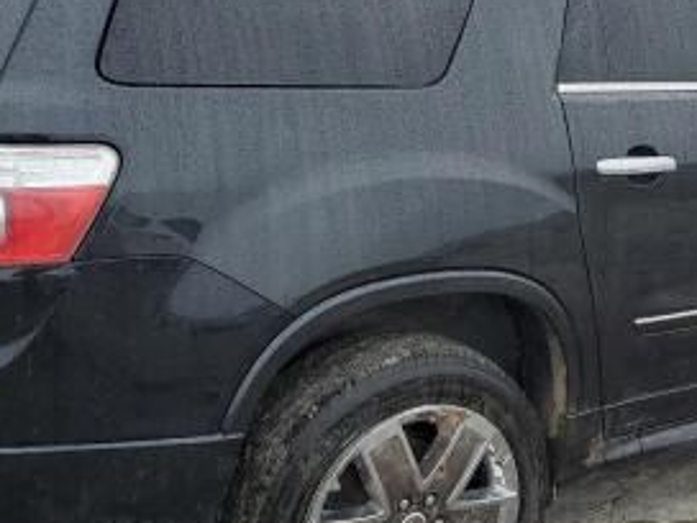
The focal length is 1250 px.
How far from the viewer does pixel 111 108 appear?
96.6 inches

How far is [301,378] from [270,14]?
0.77 metres

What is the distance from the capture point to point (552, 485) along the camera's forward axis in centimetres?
312

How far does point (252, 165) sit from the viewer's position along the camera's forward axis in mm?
2530

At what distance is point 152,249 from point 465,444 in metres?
0.89

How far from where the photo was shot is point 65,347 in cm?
243

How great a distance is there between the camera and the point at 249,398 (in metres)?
2.59

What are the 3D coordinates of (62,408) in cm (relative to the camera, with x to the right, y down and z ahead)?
(-54, 28, 247)

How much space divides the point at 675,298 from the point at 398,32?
998 millimetres

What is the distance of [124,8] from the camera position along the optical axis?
2513mm

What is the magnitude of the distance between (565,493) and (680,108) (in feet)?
4.42

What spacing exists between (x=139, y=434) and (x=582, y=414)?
1.13 meters

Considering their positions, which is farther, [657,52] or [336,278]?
[657,52]

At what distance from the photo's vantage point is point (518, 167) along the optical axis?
111 inches

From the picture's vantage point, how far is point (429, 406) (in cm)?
279

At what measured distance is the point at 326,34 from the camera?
2.69 meters

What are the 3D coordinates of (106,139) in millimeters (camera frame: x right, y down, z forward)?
(-457, -232, 2435)

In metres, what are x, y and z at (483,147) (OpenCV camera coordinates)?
(0.30, -0.26, 2.79)

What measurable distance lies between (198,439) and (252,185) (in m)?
0.52

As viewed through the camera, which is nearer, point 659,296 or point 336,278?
point 336,278
